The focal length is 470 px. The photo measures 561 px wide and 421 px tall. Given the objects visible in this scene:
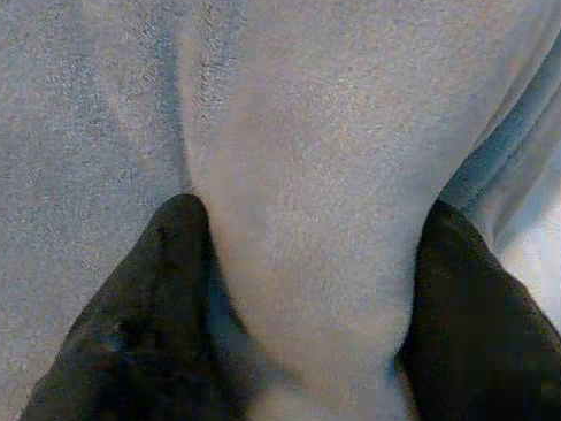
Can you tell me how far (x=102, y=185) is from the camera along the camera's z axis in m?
0.10

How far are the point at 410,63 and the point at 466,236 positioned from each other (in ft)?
0.09

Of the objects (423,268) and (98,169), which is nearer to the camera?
(423,268)

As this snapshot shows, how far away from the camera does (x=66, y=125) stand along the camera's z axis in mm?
93

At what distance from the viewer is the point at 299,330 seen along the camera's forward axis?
75 millimetres

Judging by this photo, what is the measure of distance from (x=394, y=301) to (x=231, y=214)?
3.0 centimetres

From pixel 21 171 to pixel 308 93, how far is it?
62 mm

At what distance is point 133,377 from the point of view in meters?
0.06

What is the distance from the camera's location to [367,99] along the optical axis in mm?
66

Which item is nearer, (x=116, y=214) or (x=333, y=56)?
(x=333, y=56)

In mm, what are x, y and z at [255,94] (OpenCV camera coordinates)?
(-4, -20, 79)

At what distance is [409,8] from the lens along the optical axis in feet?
0.21

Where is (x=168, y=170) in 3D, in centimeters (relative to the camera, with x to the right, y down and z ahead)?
(-2.3, -0.8, 9.5)

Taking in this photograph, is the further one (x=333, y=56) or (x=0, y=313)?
(x=0, y=313)

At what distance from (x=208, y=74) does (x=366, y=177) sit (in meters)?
0.04

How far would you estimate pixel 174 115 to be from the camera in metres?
0.09

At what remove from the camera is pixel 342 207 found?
0.07 metres

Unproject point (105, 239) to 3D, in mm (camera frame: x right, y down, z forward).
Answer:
(-36, 6, 95)

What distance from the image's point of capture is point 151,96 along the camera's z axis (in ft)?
0.30

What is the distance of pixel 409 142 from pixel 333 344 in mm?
33
